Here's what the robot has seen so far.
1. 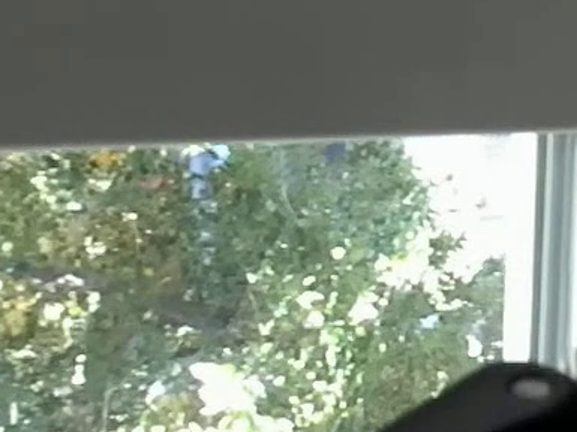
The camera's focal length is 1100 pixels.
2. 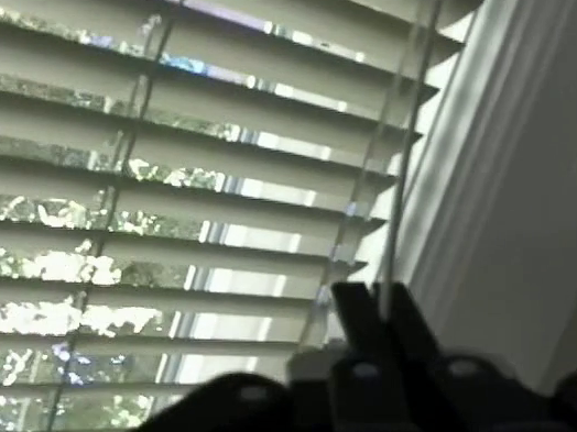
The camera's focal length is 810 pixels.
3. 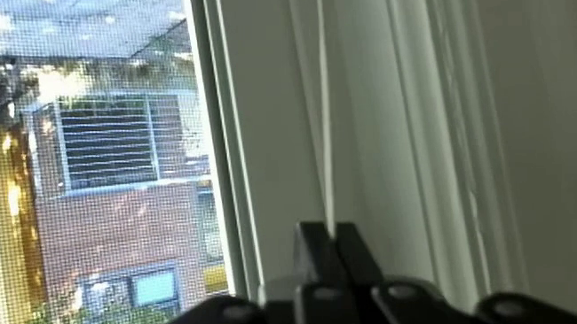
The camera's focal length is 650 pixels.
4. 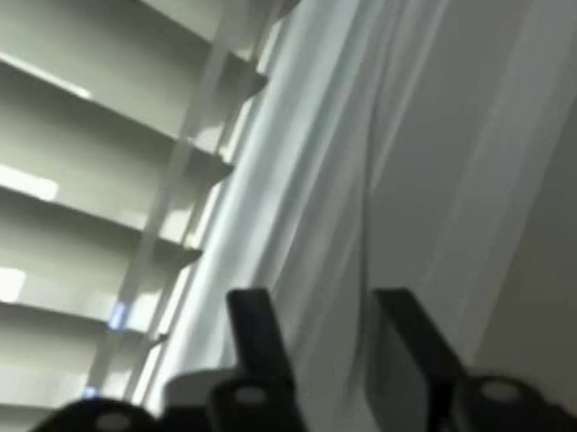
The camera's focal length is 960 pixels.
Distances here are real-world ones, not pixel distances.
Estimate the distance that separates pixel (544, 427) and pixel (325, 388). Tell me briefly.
Estimated: 113 mm.
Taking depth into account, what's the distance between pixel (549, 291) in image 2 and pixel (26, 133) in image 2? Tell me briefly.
They're about 247 mm apart.
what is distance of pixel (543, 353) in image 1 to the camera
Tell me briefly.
295 mm, roughly.
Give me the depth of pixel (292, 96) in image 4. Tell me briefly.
220 mm, roughly.
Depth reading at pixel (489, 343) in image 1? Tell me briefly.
About 324 mm from the camera.
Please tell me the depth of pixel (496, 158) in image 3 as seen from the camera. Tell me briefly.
Pixel (496, 158) in image 3 sits about 266 mm away.
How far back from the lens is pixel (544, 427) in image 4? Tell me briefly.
Somewhere near 126 mm.
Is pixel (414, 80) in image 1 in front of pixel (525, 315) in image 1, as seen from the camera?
Yep.
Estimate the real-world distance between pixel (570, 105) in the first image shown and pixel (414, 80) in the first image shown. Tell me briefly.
Just about 39 mm.
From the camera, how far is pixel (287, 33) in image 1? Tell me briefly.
Close to 184 mm.
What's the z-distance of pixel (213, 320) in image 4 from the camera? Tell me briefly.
Around 219 mm.
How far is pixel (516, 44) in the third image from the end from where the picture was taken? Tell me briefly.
I'd say 326 mm.
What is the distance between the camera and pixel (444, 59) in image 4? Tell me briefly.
About 235 mm from the camera.
